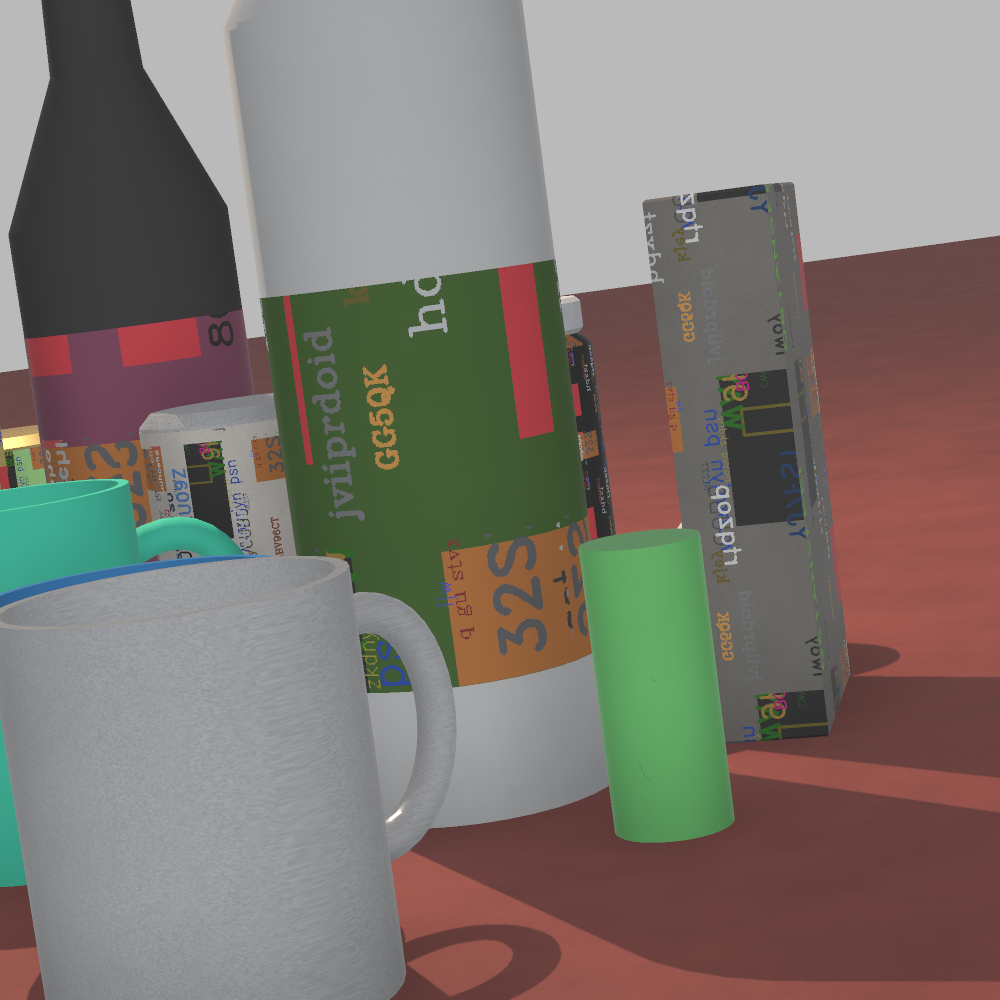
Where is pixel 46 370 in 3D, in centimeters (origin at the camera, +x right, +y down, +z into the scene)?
(-15.3, -4.4, 76.6)

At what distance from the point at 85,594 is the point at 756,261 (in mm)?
242

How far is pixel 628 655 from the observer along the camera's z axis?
0.595m

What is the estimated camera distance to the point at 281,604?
479 millimetres

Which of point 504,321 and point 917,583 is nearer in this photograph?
point 504,321

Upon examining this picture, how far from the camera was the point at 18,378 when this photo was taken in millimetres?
4620

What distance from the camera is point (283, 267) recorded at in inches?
25.22

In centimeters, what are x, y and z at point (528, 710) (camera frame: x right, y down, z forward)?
(0.8, 6.0, 64.5)

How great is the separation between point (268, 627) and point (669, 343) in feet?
0.798

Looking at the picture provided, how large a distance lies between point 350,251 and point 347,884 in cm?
20.4

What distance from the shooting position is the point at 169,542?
2.228 ft

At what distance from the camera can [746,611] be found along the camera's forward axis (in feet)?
2.271

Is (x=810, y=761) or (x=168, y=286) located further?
(x=168, y=286)

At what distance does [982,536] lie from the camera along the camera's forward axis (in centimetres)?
103.1

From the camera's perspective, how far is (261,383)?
318.1 centimetres

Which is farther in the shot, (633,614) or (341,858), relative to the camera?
(633,614)

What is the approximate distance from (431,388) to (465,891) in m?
0.141
